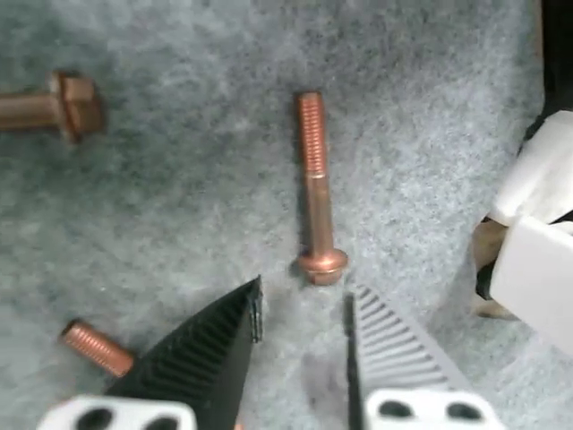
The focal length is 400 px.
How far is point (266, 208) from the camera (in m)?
0.155
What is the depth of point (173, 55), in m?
0.124
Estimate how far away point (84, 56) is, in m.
0.119
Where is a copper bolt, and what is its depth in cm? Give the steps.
Location: (313, 188)
Edges: (320, 94), (323, 284)
Apparent size = √((323 - 320)² + (284 - 94)²) = 190 px
True size ≈ 7.4 cm
Depth = focal length × true size / apparent size = 400 × 7.4 / 190 = 15.6 cm
